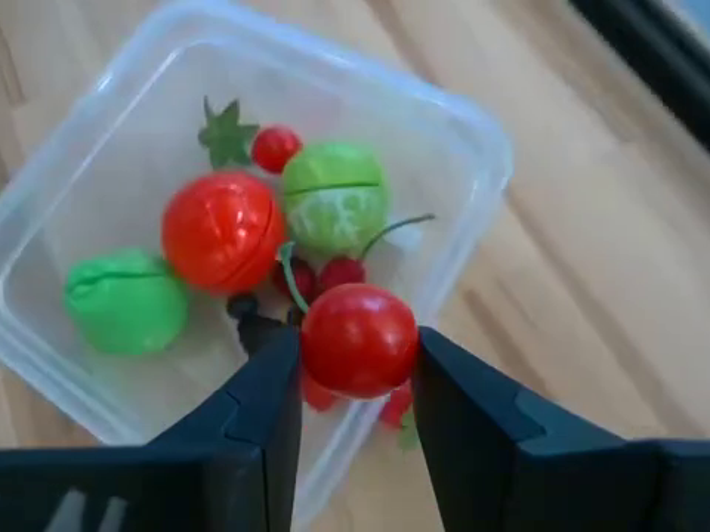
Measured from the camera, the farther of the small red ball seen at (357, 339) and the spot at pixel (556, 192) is the spot at pixel (556, 192).
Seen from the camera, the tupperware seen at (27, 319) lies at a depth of 9.3 inches.
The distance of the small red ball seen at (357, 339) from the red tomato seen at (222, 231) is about 5.1 inches.
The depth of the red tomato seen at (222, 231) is 8.1 inches.
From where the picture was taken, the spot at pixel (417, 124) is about 10.5 inches away.
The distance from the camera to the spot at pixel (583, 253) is 9.5 inches.
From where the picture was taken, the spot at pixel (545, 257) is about 9.4 inches away.
